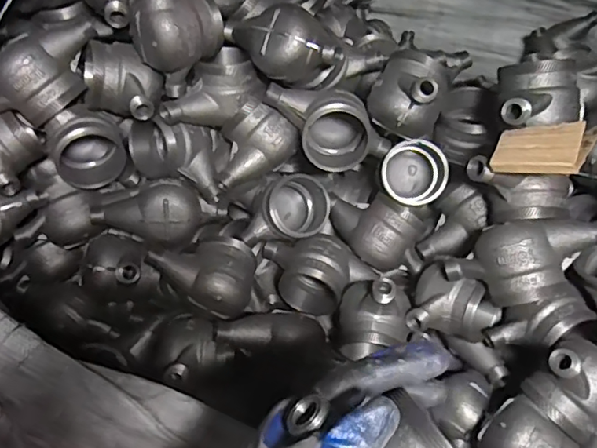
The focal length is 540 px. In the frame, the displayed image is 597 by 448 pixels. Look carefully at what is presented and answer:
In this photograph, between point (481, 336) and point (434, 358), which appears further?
point (481, 336)

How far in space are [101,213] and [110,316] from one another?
0.135 metres

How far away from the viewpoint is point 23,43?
586mm

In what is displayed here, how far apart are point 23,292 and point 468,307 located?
1.868 feet

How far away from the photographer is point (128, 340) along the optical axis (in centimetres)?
65.9

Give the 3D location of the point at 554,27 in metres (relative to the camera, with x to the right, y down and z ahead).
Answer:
(0.488, -0.375, 1.029)

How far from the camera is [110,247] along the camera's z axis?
639mm

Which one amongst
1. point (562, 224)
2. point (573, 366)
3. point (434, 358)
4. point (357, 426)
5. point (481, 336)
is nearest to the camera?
point (357, 426)

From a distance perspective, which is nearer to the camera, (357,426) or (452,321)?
(357,426)

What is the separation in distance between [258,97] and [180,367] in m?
0.323

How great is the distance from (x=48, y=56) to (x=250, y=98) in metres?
0.225

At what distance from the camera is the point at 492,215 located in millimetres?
597

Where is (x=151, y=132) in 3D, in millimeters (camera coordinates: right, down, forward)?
(-186, -116, 687)

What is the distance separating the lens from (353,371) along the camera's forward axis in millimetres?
309

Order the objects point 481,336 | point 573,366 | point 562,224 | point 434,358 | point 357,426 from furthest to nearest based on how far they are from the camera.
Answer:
point 481,336
point 562,224
point 573,366
point 434,358
point 357,426

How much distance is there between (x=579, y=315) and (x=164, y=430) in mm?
434

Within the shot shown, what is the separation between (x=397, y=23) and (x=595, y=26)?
0.378 m

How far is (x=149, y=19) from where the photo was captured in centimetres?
55.6

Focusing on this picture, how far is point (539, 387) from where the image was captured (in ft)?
1.766

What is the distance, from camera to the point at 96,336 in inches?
26.53

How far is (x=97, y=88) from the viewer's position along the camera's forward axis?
0.603 metres

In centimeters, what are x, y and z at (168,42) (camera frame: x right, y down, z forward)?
(-13.5, -18.8, 56.2)

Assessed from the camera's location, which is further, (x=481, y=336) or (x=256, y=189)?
(x=256, y=189)
